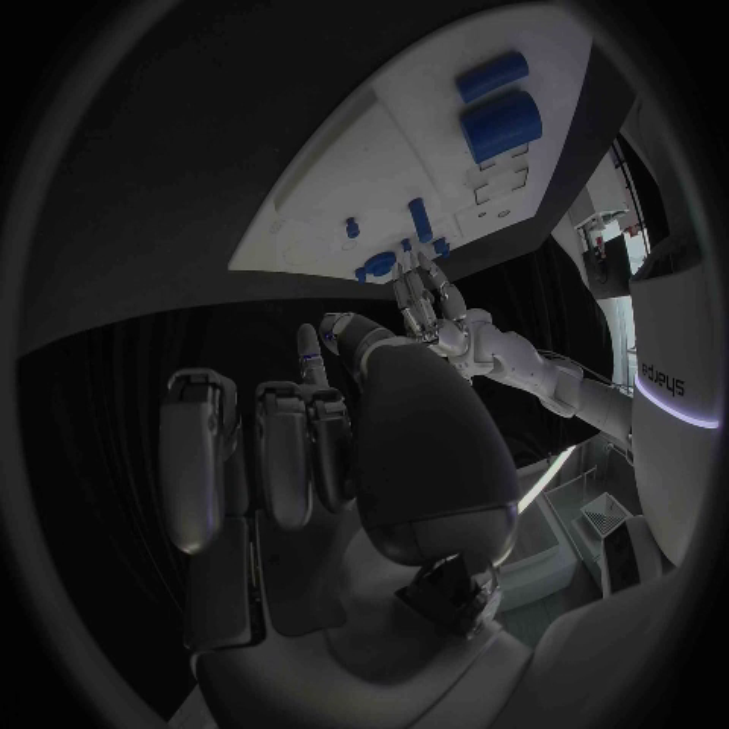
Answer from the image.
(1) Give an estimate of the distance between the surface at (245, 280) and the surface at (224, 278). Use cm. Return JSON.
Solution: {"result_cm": 3.4}
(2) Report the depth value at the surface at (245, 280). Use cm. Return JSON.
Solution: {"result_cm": 25.8}
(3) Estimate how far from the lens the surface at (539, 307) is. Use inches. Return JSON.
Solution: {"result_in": 42.4}
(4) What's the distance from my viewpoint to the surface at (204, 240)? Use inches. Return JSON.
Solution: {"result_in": 6.1}
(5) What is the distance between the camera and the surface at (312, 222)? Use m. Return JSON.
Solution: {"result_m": 0.172}
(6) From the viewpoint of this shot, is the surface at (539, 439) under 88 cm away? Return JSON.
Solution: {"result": false}
